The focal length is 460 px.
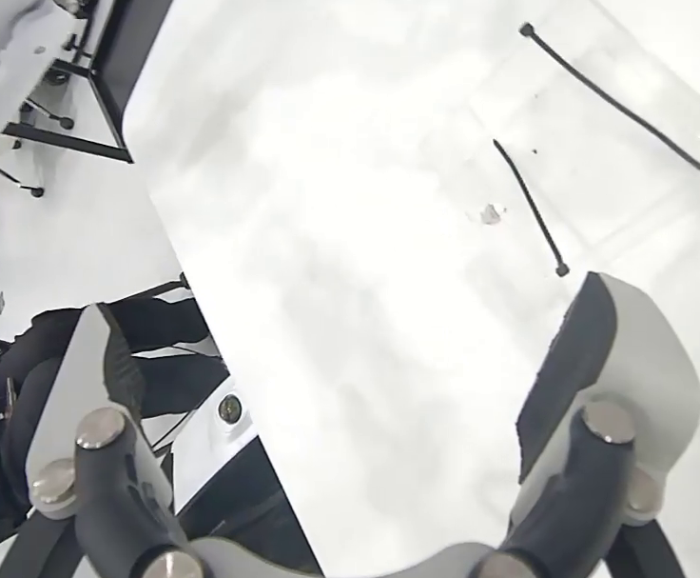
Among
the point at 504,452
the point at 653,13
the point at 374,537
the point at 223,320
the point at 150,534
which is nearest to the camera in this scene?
the point at 150,534

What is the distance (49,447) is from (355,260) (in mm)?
229

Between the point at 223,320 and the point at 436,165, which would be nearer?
the point at 436,165

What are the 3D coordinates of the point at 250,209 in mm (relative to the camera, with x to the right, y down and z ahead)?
(-83, -61, 369)

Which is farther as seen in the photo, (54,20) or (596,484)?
(54,20)

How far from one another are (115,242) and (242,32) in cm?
149.6

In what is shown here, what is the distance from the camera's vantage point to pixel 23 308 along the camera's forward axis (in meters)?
2.178

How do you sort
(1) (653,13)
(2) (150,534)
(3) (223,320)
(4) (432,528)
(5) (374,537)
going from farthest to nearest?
(3) (223,320)
(5) (374,537)
(4) (432,528)
(1) (653,13)
(2) (150,534)

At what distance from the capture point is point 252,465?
25.96 inches

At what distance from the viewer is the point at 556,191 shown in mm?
219

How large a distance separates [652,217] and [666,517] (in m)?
0.127

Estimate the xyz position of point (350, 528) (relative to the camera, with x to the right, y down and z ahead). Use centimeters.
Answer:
(-0.1, 15.5, 30.6)

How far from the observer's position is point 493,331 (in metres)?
0.243

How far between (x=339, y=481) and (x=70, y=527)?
0.253 m

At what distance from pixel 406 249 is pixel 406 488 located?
13.9 cm

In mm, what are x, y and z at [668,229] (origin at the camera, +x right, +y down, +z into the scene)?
(136, -24, 190)

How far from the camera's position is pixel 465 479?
0.254m

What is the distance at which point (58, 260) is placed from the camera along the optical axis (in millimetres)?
1962

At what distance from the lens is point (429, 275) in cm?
26.6

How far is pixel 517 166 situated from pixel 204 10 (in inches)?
13.67

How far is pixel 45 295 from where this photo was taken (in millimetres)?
2034

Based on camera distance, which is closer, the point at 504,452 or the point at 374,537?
the point at 504,452

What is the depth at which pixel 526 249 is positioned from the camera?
0.230 meters
